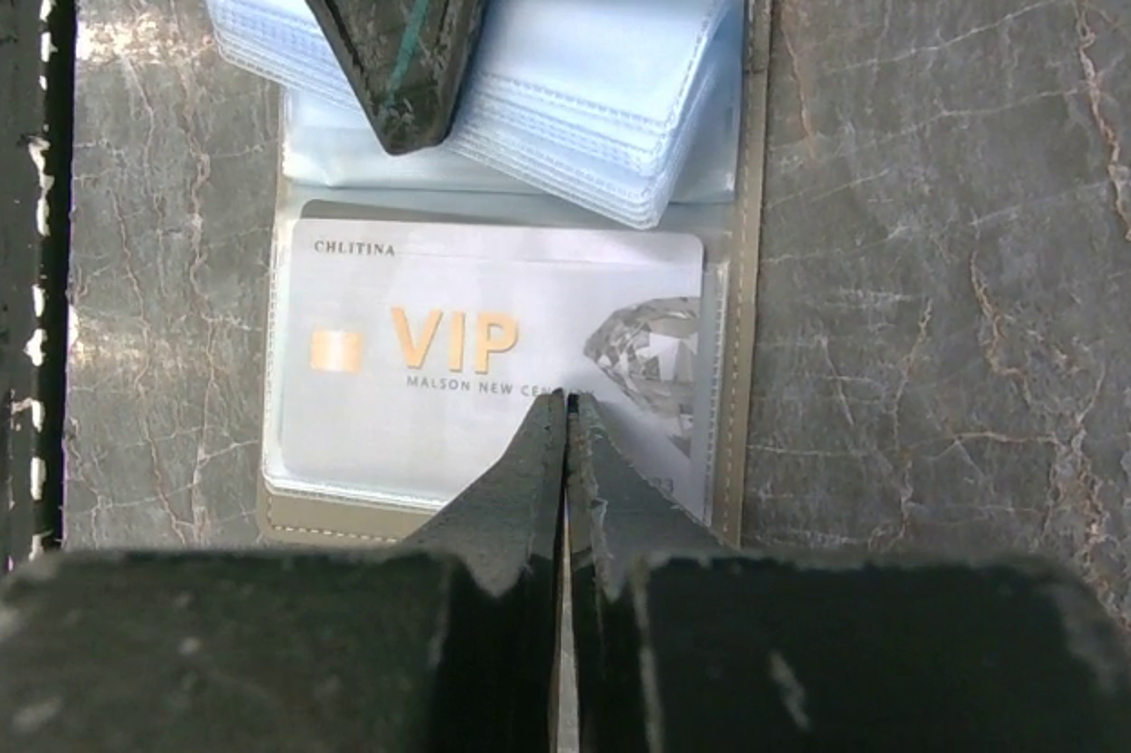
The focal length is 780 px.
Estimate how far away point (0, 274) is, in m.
0.198
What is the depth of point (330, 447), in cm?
16.9
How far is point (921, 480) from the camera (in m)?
0.146
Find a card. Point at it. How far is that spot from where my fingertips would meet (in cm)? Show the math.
Where the fingertips would meet: pixel (566, 409), depth ≈ 15.0 cm
Card: pixel (442, 319), depth ≈ 16.1 cm
Forward = object depth - fingertip depth = 16.1 - 15.0 = 1.1 cm
Right of the fingertips ≈ -2.6 cm
Down from the fingertips ≈ -1.7 cm
Straight-line distance = √(forward² + right² + down²) = √(1.1² + (-2.6)² + (-1.7)²) = 3.3 cm
